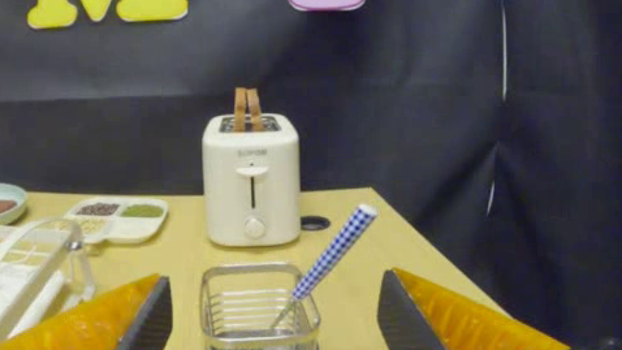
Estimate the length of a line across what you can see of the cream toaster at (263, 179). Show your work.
True size ≈ 11.9 cm
Edge pixels: (203, 181), (298, 178)
Size in the image = sqrt((298 - 203)^2 + (181 - 178)^2) = 95 px
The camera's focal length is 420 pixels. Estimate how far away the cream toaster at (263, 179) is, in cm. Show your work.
Depth = focal length * true size / size in the image = 420 * 11.9 / 95 = 52.6 cm
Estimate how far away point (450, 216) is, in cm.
94.7
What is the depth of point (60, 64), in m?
0.78
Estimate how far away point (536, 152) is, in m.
0.78
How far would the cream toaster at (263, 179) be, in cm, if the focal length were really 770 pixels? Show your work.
Depth = focal length * true size / size in the image = 770 * 11.9 / 95 = 96.5 cm
